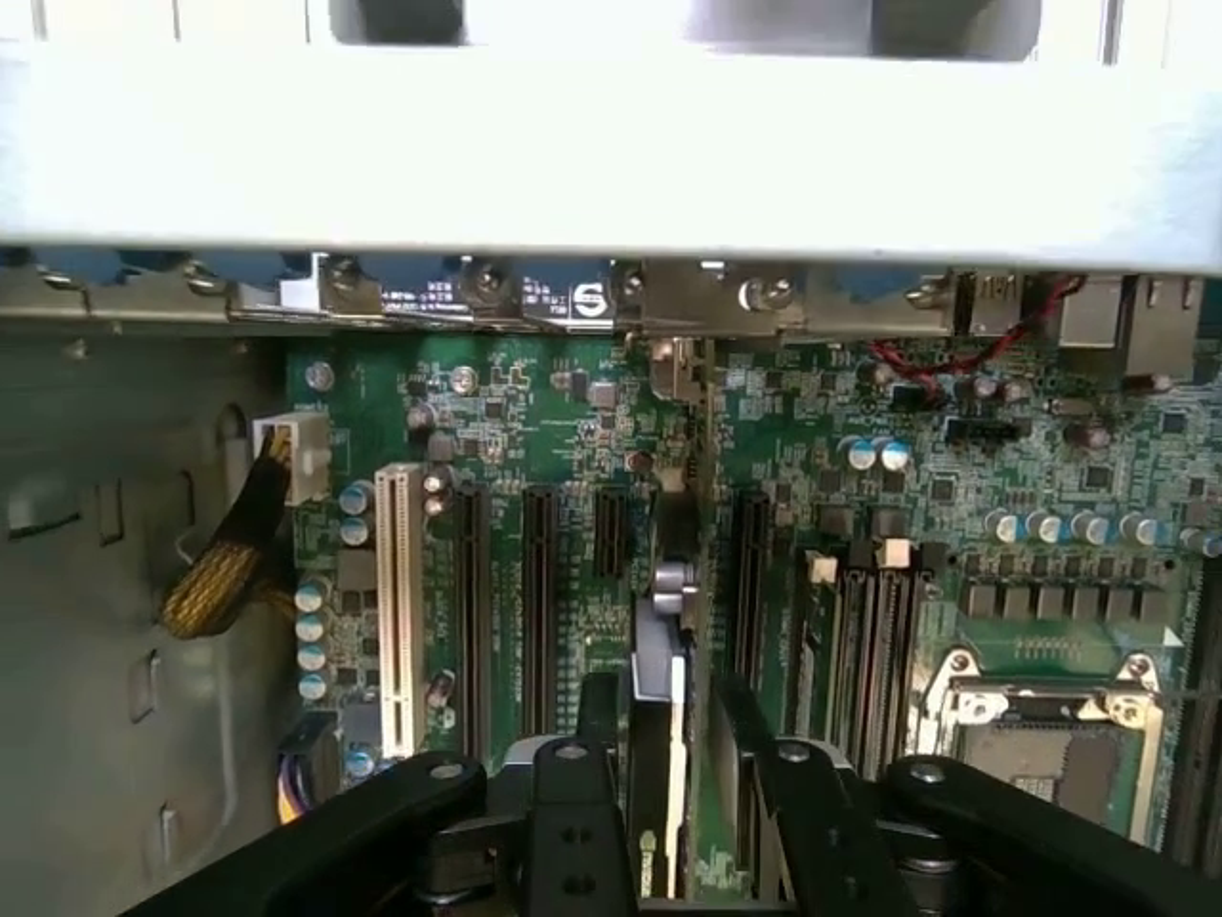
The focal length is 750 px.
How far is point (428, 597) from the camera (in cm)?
22.6
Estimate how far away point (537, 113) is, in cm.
6.3
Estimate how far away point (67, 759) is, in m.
0.14
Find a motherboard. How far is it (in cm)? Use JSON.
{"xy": [951, 564], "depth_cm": 22.4}
